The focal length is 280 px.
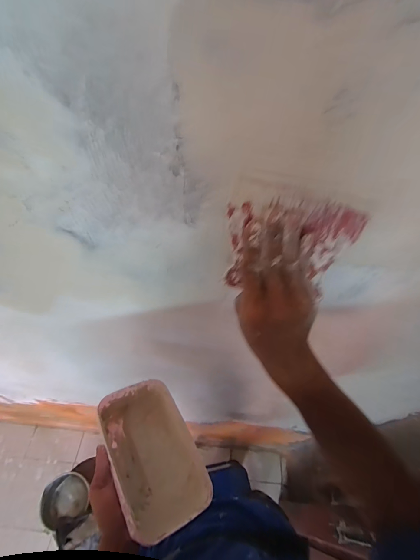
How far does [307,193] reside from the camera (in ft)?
0.765

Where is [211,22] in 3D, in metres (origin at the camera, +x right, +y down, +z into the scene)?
(0.001, -0.142, 0.152)

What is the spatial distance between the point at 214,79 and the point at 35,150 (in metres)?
0.151

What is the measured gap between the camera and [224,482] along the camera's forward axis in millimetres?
1173

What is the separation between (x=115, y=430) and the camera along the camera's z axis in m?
0.444

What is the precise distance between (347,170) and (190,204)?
0.131m

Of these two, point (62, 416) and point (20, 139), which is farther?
point (62, 416)

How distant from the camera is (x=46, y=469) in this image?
62.87 inches

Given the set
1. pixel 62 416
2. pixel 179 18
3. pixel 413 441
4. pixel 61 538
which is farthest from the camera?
pixel 62 416

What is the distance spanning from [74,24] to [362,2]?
0.155 m

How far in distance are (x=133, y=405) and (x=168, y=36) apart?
18.83 inches

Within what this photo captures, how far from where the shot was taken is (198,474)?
0.399m

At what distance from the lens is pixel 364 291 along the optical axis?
0.336 m

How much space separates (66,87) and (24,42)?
1.09 inches

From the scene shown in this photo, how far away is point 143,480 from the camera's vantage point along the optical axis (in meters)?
0.411

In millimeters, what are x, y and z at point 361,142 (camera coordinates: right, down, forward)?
(109, -99, 199)

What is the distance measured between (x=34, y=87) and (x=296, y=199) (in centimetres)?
20.6

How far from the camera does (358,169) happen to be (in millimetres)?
214

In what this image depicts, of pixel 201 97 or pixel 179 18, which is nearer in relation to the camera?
pixel 179 18

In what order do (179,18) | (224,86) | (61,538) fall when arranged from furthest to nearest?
(61,538) > (224,86) > (179,18)

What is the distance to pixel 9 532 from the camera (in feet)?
4.745

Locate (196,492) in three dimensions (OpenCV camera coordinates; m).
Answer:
(-0.020, 0.304, 0.395)

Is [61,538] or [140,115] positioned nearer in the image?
[140,115]
